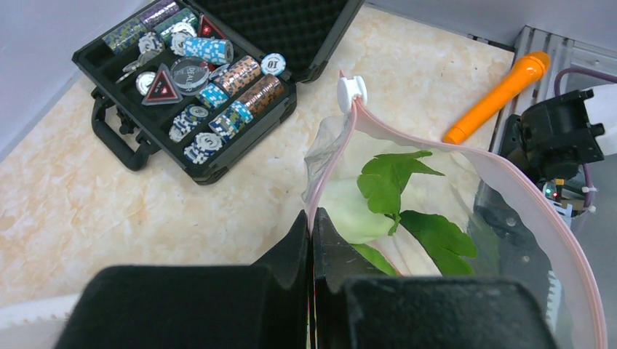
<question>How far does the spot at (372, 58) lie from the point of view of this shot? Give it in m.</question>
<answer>Looks like 0.575 meters.</answer>
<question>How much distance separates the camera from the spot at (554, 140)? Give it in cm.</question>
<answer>Close to 35.6 centimeters.</answer>
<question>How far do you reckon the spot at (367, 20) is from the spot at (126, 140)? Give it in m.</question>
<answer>I get 0.489 meters.</answer>
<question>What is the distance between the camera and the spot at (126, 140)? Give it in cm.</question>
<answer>That's 50.6 centimeters.</answer>
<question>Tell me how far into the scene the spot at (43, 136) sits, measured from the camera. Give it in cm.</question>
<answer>Close to 51.8 centimeters.</answer>
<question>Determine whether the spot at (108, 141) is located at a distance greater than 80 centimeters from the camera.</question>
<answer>no</answer>
